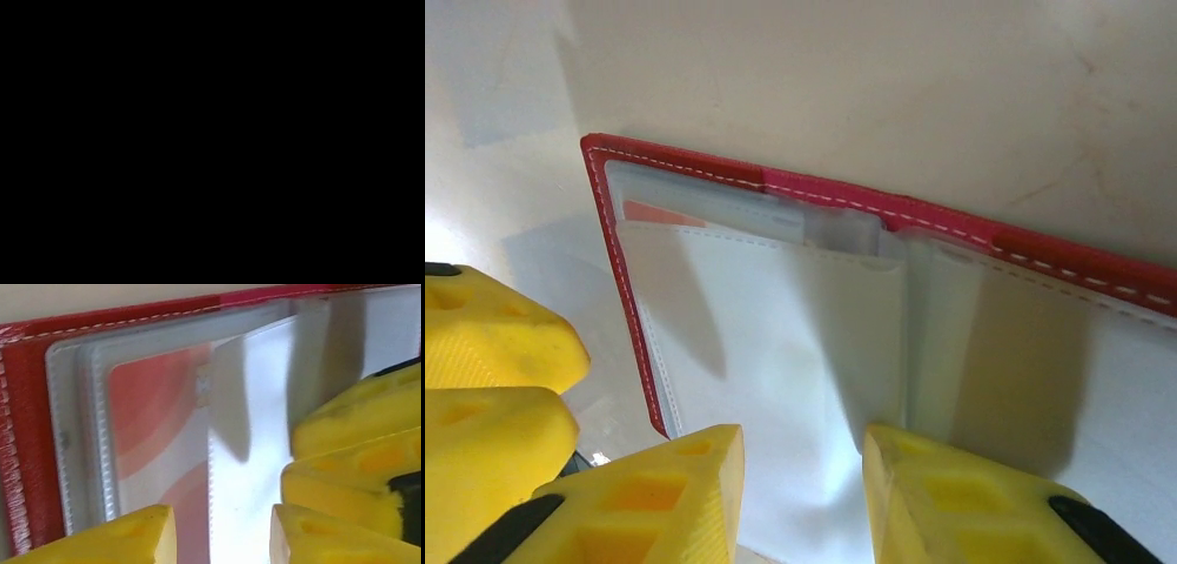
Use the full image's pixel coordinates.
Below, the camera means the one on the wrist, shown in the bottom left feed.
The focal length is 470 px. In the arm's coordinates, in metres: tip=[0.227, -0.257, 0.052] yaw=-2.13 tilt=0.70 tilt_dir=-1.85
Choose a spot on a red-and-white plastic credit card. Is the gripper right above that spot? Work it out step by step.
Red-and-white plastic credit card: at (154, 438)
Going straight down, the gripper lands at: (158, 479)
Gap right in the picture ≈ -0.001 m
Gap up in the picture ≈ 0.010 m
Picture right, in the arm's axes = (cos(yaw), sin(yaw)) = (cos(-2.13), sin(-2.13)) = (-0.531, -0.848)
Picture up, in the arm's axes = (-sin(yaw), cos(yaw)) = (0.848, -0.531)
Move = gap right · picture right + gap up · picture up = -0.001 · (-0.531, -0.848) + 0.010 · (0.848, -0.531) = (0.009, -0.004) m
Goal = tip + move = (0.227, -0.257) + (0.009, -0.004) = (0.236, -0.261) m
Distance to move = √(0.009² + (-0.004)²) = 0.010 m
Lined up (within 0.02 m)? 0.010 < 0.02, so yes
